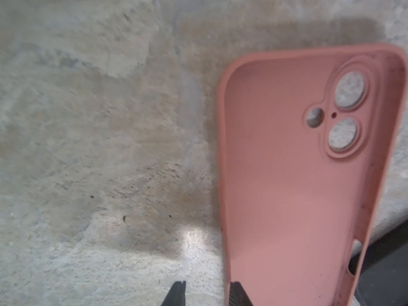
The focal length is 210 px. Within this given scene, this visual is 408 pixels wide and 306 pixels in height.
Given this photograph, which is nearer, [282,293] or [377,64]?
[377,64]

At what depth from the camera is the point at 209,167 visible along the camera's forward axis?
0.302 feet

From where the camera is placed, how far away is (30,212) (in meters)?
0.09

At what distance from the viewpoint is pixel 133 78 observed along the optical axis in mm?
80

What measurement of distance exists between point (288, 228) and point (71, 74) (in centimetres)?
11.5

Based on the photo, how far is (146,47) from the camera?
7.8 centimetres

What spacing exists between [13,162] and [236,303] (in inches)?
3.98

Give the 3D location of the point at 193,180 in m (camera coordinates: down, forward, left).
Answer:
(0.012, 0.093, 0.005)

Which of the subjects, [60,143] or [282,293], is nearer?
[60,143]

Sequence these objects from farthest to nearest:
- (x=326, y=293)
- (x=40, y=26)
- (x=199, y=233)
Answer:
(x=326, y=293) > (x=199, y=233) > (x=40, y=26)

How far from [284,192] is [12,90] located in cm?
11.6

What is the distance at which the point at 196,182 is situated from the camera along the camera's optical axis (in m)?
0.09

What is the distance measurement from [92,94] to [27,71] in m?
0.02

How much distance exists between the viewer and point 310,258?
4.37 inches

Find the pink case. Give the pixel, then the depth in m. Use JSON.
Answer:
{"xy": [289, 200], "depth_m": 0.100}

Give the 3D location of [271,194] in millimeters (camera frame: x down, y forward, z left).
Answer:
(19, 98, -33)

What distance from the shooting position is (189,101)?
84 mm

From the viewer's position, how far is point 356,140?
9.6 centimetres
